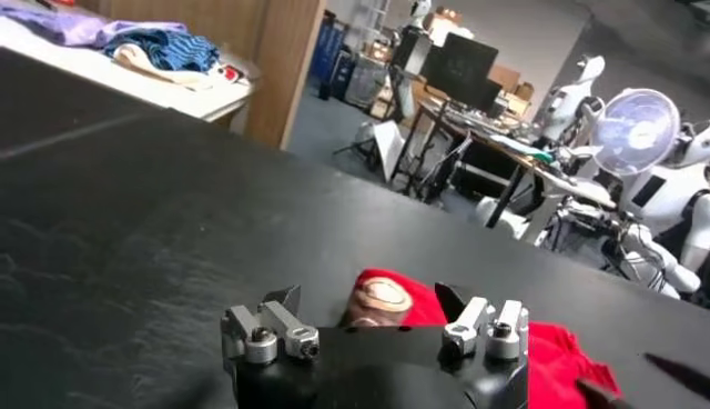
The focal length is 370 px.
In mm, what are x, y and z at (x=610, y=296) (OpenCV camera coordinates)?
(415, 147, 587)

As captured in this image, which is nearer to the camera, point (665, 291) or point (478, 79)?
point (665, 291)

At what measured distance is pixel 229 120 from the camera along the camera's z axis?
3.696ft

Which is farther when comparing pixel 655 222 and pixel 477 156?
pixel 477 156

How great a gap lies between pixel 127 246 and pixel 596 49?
26.895 feet

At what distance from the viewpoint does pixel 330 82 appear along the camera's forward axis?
662.6 cm

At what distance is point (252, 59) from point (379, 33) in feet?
20.980

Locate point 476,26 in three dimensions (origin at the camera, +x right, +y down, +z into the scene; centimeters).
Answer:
(228.8, -338.9, 685.3)

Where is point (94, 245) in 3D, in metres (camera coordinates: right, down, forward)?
(-0.198, 0.030, 0.273)

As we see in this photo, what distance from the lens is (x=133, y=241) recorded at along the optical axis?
0.292 m

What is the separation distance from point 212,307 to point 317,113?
15.560 ft

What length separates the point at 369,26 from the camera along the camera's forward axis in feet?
23.018

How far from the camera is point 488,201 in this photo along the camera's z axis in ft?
10.147

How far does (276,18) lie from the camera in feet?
3.777

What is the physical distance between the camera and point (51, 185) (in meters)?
0.315

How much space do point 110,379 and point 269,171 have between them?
352 millimetres

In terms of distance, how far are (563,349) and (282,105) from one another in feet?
2.975

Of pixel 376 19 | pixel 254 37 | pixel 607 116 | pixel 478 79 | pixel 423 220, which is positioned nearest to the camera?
pixel 423 220

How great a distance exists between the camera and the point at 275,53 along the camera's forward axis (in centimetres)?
111.7

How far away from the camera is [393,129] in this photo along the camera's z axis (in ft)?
11.440

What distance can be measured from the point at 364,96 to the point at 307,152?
327.9 centimetres

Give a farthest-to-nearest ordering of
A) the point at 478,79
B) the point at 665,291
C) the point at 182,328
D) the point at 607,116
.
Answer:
1. the point at 478,79
2. the point at 665,291
3. the point at 607,116
4. the point at 182,328

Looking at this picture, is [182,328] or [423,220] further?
[423,220]
